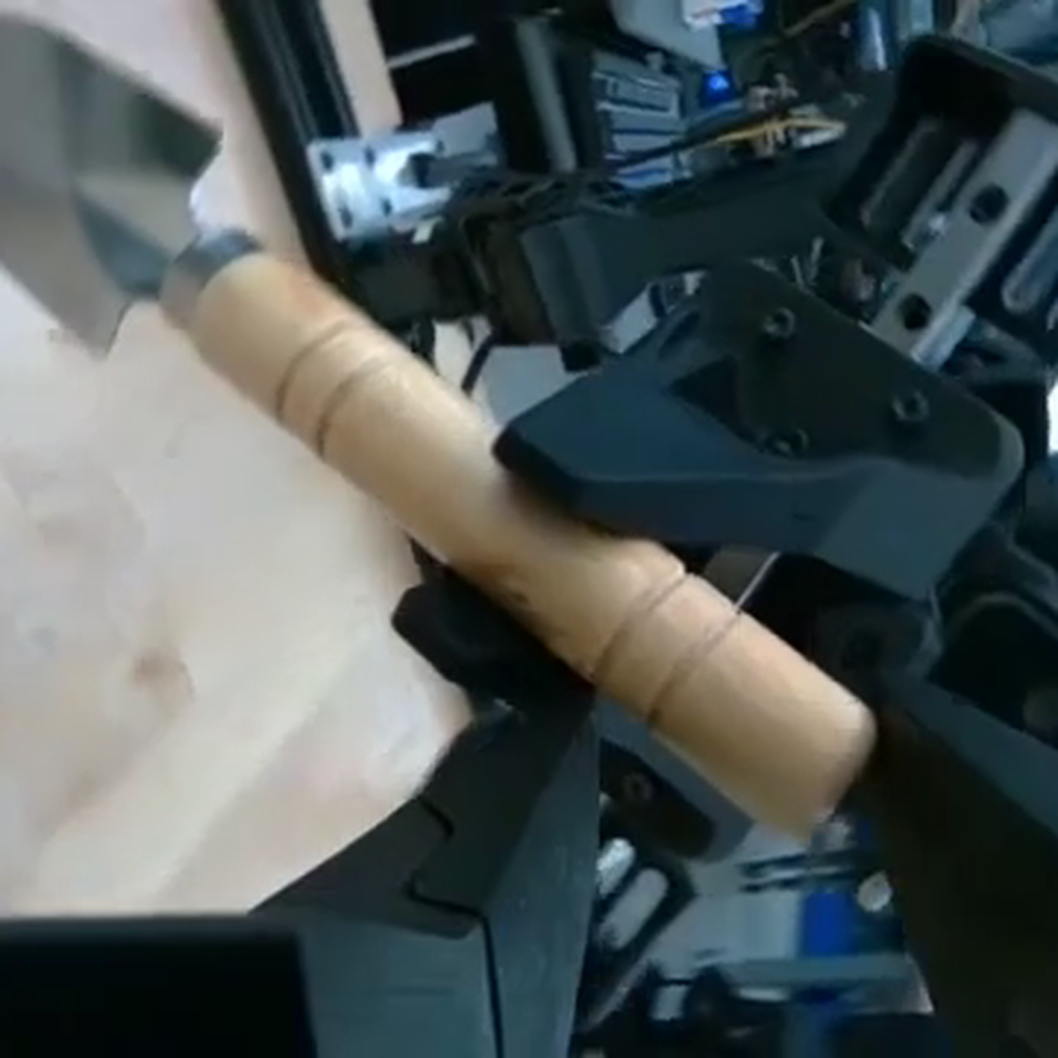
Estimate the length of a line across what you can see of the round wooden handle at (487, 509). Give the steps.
Real size: about 9.2 cm
Edges: (204, 288), (846, 789)
Apparent size = sqrt((846 - 204)^2 + (789 - 288)^2) = 814 px
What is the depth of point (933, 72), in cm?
15.8
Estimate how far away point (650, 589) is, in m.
0.10
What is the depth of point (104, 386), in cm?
36.8
